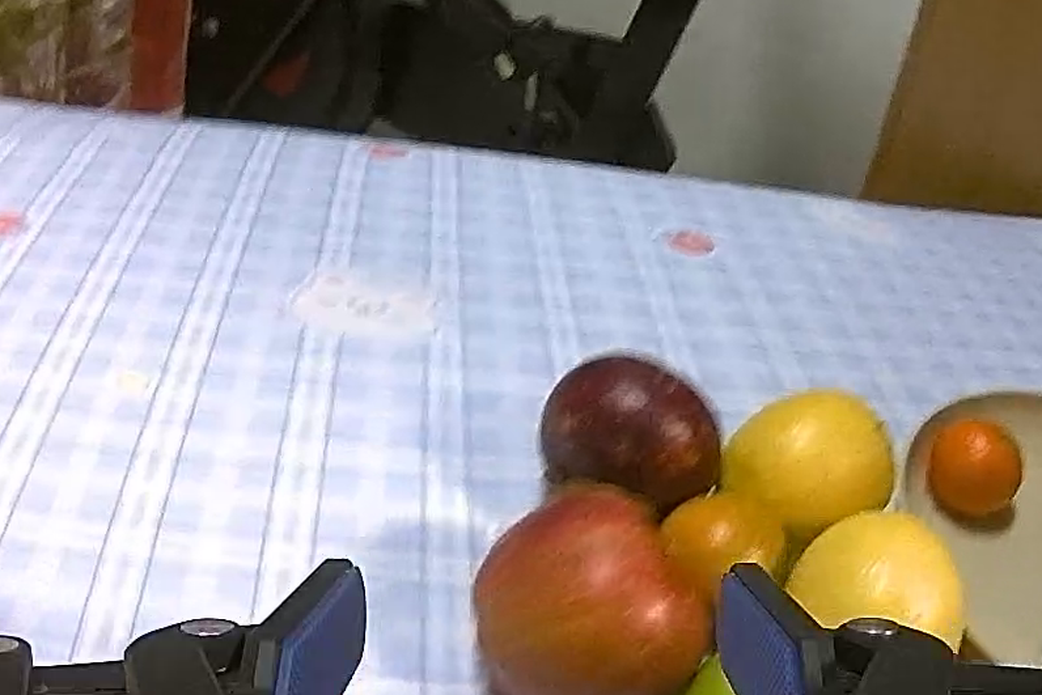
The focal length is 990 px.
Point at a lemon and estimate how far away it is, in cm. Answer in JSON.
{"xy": [877, 562], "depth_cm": 26.5}
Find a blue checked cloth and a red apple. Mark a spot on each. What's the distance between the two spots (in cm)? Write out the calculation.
Blue checked cloth: at (63, 378), depth ≈ 34.8 cm
Red apple: at (587, 621), depth ≈ 23.7 cm
Gap in the image plane ≈ 20.3 cm
Depth gap = 34.8 − 23.7 = 11.1 cm
Distance = √(gap in the image plane² + depth gap²) = √(20.3² + 11.1²) = 23.1 cm
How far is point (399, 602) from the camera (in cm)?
29.3
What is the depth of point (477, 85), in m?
1.23
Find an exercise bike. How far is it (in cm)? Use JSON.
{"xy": [339, 7], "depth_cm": 122.5}
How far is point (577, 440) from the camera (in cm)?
30.6
